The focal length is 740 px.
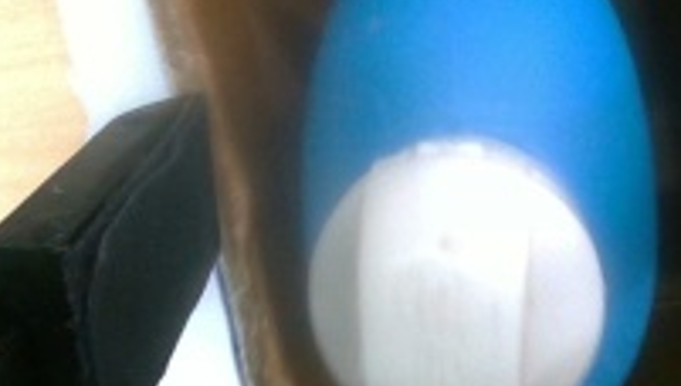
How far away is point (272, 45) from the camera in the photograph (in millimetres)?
144

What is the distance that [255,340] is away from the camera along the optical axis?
0.127 meters

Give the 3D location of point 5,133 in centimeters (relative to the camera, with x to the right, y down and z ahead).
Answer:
(-14.8, -2.7, 33.9)

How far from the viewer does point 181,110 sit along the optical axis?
0.312 feet

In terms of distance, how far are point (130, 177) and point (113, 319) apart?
0.015m

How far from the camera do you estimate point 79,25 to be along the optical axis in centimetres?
31.2

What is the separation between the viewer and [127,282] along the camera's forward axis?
0.078 m

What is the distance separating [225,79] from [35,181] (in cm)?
24.6

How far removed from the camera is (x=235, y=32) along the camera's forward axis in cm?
12.9

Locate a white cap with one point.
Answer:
(452, 303)

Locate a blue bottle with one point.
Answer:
(486,66)

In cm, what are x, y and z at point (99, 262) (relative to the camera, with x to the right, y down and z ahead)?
(-2.2, 0.6, 7.3)

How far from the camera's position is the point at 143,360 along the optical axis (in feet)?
0.275

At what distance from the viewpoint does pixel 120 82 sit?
0.312 m
